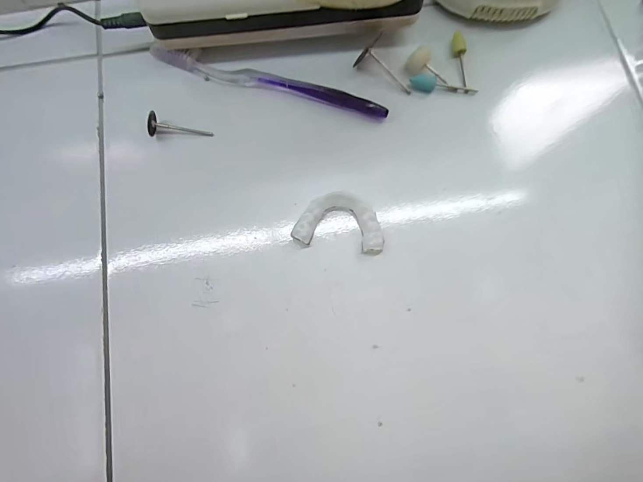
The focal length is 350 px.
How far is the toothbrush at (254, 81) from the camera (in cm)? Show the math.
Opposite edges: (153, 55), (387, 112)
Actual size across the line of sight ≈ 18.3 cm
Size in the image = √((387 - 153)² + (112 - 55)²) = 241 px
Distance from the camera = focal length × actual size / size in the image = 350 × 18.3 / 241 = 26.6 cm
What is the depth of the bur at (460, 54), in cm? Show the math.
Opposite edges: (462, 34), (462, 86)
Actual size across the line of sight ≈ 4.0 cm
Size in the image = 86 - 34 = 52 px
Distance from the camera = focal length × actual size / size in the image = 350 × 4.0 / 52 = 26.9 cm
